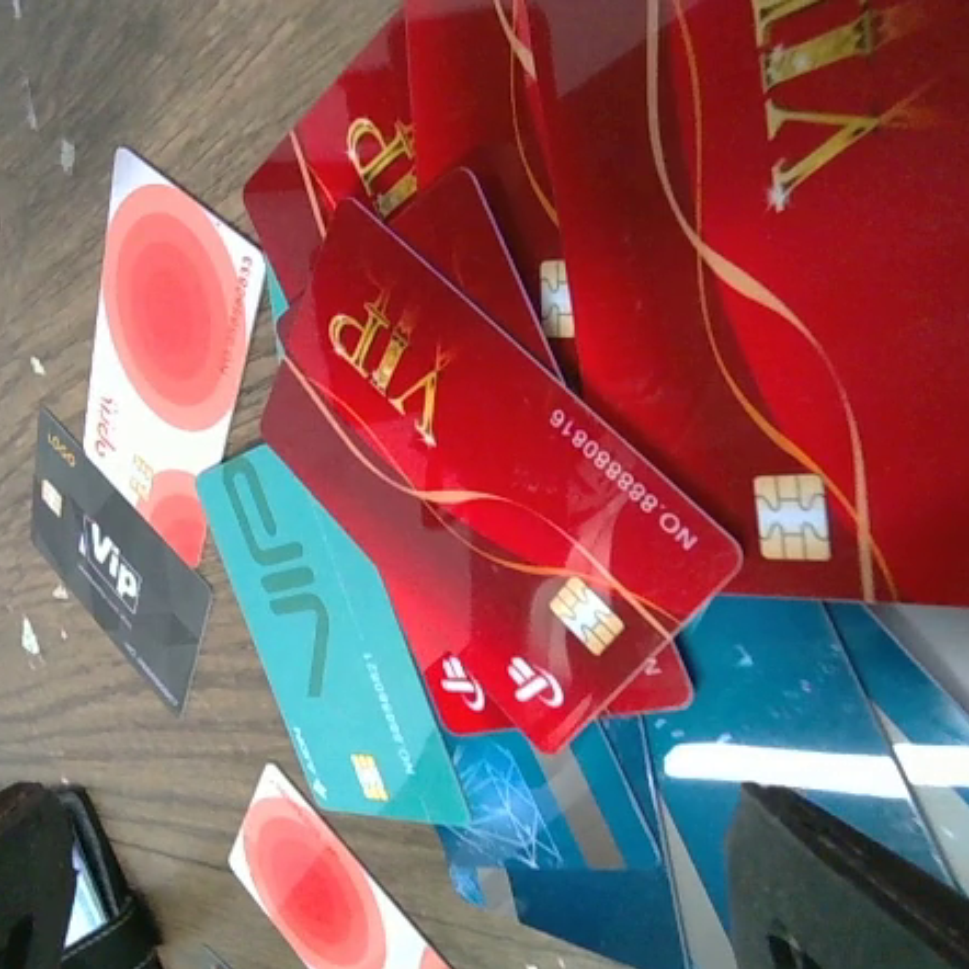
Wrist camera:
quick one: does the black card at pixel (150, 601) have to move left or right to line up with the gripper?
right

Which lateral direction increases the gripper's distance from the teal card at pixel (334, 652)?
right

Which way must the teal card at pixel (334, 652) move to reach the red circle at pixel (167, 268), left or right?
left

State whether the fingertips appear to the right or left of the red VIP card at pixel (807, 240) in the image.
left

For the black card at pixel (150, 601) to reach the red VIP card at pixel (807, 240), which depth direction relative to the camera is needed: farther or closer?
closer

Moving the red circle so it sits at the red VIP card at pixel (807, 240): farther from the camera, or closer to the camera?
closer

